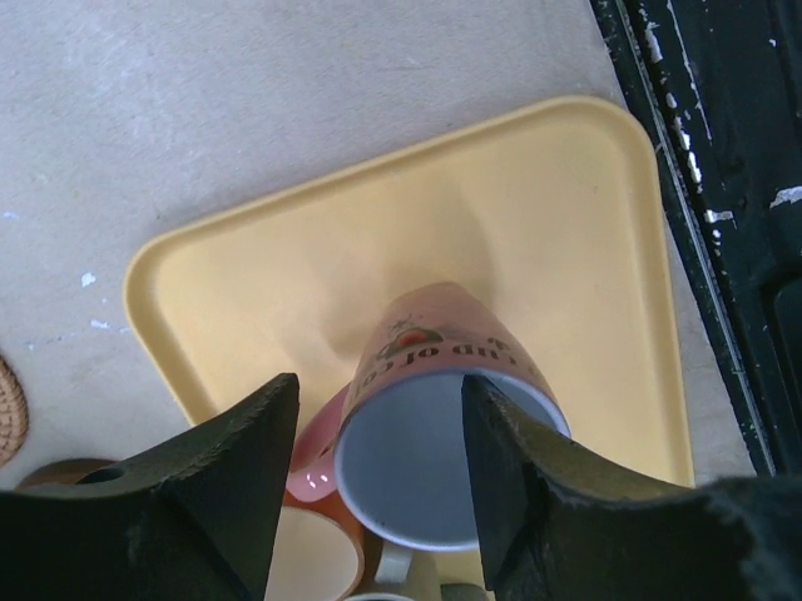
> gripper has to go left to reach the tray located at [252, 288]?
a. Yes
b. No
a
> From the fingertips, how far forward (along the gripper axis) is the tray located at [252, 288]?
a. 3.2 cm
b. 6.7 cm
b
